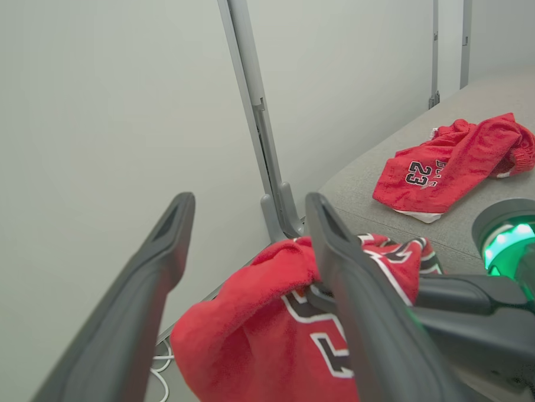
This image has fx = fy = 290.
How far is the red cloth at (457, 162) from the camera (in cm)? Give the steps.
Actual size: about 23.2 cm
Edges: (382, 202), (524, 127)
Size in the image = sqrt((524 - 382)^2 + (202 - 127)^2) = 161 px
Depth = focal length * actual size / size in the image = 290 * 23.2 / 161 = 41.8 cm
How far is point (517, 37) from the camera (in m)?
1.064
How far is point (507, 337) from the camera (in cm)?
8.6
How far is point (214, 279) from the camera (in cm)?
77.1
